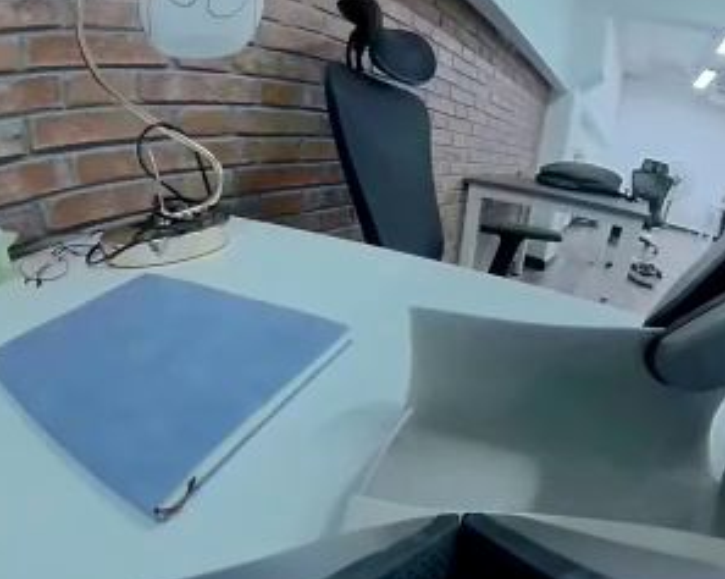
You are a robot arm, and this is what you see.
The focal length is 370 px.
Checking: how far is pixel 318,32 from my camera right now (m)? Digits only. 0.81
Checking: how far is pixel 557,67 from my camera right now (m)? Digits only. 1.98
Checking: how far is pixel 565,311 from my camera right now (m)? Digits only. 0.29
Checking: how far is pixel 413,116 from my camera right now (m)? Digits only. 0.94
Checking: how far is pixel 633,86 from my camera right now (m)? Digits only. 3.61
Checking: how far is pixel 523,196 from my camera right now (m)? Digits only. 1.47
